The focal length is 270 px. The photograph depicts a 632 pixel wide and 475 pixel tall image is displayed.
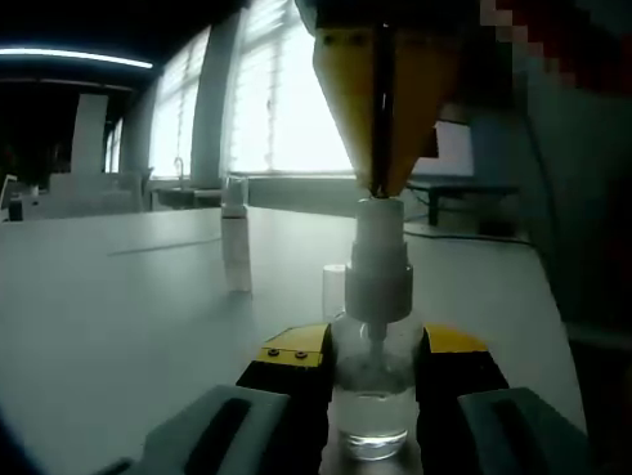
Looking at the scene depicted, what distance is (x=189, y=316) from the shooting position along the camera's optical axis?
227 millimetres

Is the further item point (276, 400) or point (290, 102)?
point (290, 102)

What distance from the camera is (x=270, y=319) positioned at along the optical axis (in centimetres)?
23.4

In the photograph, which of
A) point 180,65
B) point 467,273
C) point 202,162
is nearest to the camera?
point 467,273

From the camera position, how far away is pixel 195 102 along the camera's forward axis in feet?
8.80

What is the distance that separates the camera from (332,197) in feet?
5.17

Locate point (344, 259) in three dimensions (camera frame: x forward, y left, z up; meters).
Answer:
(0.429, -0.044, -0.034)

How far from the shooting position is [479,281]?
0.30m

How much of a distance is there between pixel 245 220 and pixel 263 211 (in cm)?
80.0

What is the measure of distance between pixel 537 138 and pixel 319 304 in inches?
38.97

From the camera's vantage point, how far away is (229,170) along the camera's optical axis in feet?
7.38

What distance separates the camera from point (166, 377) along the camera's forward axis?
141 mm

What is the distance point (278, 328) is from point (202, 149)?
107.35 inches

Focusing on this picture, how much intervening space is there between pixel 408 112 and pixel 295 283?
276 mm

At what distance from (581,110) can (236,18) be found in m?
3.00

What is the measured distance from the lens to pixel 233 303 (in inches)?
10.43

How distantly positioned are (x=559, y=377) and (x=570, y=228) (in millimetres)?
960

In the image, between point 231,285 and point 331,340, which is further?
point 231,285

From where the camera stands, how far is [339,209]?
1.56 metres

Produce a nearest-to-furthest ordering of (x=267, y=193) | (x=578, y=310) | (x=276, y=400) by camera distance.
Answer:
1. (x=276, y=400)
2. (x=578, y=310)
3. (x=267, y=193)

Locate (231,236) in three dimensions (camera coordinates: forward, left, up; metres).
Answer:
(0.273, 0.087, 0.000)

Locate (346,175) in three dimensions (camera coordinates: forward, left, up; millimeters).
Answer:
(1467, -165, 336)

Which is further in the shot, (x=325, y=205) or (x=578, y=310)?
(x=325, y=205)
